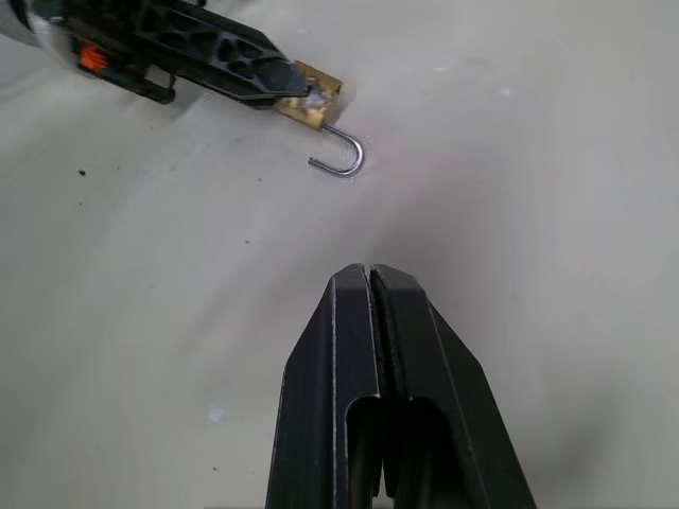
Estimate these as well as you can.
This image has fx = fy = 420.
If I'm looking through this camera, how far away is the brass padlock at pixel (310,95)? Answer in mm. about 192 mm
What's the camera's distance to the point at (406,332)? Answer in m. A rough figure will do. about 0.07 m
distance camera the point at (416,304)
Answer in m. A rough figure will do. about 0.07 m
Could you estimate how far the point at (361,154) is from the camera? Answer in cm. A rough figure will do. about 18 cm
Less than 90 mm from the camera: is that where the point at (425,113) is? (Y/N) N
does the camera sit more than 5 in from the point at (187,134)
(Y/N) Y
